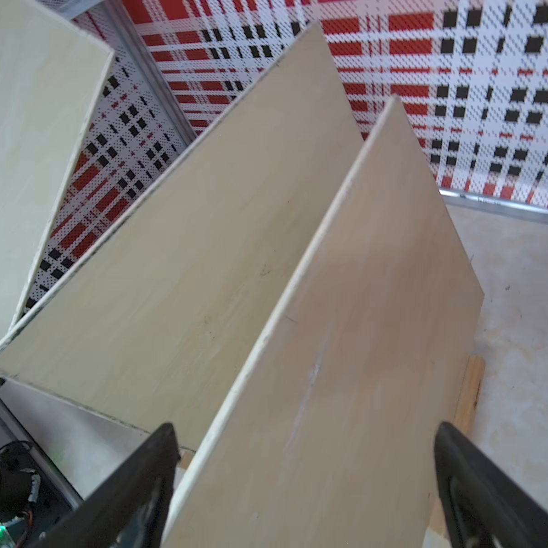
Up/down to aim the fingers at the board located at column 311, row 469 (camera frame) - Down.
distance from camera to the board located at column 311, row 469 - 8.2 inches.
